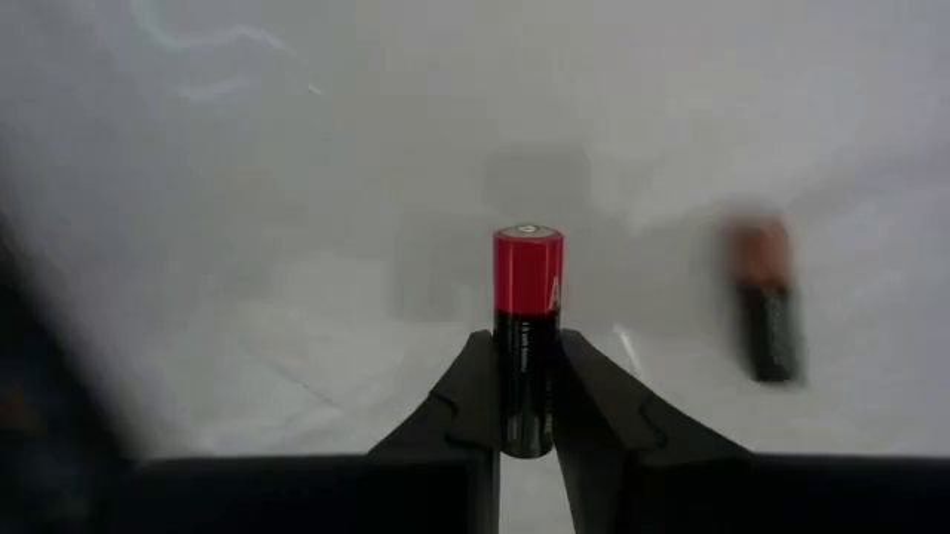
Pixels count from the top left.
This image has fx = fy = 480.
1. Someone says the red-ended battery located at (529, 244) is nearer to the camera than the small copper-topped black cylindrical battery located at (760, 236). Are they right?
Yes
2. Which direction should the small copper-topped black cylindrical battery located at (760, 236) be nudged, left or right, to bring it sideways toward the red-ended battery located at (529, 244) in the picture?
Left
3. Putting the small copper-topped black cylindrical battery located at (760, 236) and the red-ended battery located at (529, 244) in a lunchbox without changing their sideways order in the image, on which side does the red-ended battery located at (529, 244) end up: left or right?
Left
